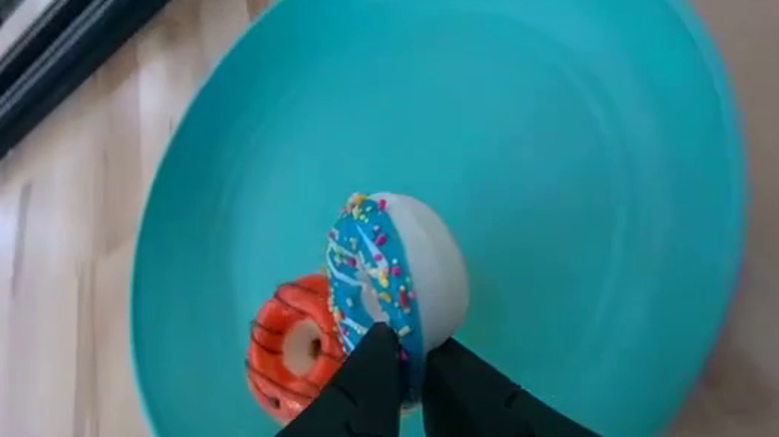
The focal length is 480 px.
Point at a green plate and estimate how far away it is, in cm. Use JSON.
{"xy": [590, 170], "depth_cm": 12.9}
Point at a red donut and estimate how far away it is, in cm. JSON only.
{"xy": [290, 348], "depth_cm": 14.0}
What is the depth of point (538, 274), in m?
0.127
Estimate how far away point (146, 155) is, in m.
0.268
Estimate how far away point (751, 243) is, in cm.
10.6
